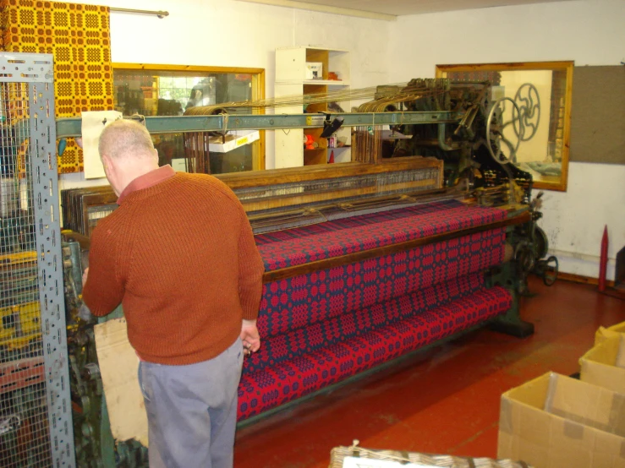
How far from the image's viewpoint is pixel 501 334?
459 cm

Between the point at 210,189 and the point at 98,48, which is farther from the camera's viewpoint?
the point at 98,48

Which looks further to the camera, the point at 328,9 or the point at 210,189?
the point at 328,9

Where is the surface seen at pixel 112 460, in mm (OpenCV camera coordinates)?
(-818, 931, 2676)

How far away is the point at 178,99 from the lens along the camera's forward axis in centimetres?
572

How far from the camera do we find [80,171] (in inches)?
196

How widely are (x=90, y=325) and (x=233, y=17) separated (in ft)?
13.4

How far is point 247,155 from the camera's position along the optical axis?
6391 millimetres

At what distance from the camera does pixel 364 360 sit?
343cm

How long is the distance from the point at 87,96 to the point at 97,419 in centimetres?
283

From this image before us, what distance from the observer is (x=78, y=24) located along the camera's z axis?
4.61 metres

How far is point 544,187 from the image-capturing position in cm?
631

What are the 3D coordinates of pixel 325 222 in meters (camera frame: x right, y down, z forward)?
(0.07, -0.06, 3.66)

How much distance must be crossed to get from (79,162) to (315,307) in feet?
8.31

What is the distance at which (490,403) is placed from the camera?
11.7 feet

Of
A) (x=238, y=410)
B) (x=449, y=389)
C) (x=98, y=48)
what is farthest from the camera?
(x=98, y=48)

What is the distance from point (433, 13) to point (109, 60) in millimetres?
3733

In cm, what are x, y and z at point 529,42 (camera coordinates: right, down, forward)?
(207, -183, 623)

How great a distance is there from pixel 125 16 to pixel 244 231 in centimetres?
361

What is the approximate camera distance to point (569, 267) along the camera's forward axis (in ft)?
20.4

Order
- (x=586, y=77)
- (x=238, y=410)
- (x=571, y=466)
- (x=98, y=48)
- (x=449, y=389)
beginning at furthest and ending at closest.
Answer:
(x=586, y=77), (x=98, y=48), (x=449, y=389), (x=238, y=410), (x=571, y=466)

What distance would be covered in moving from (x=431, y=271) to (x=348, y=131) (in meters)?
3.61
